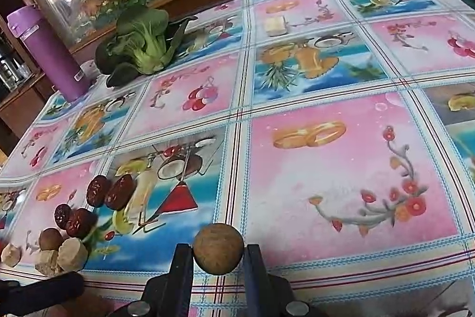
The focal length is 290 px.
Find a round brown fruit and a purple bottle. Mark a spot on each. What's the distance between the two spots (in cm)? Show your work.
Round brown fruit: pixel (218, 249), depth ≈ 11.4 cm
Purple bottle: pixel (49, 54), depth ≈ 44.5 cm
Difference in the image plane ≈ 40.1 cm
Depth difference = 44.5 - 11.4 = 33.1 cm
Straight-line distance = √(difference in the image plane² + depth difference²) = √(40.1² + 33.1²) = 52.0 cm
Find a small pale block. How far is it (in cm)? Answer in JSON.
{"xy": [277, 25], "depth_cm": 36.0}
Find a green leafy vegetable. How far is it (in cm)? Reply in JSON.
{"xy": [140, 45], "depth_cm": 37.0}
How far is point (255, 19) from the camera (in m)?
0.399
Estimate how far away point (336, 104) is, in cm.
21.2
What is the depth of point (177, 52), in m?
0.434
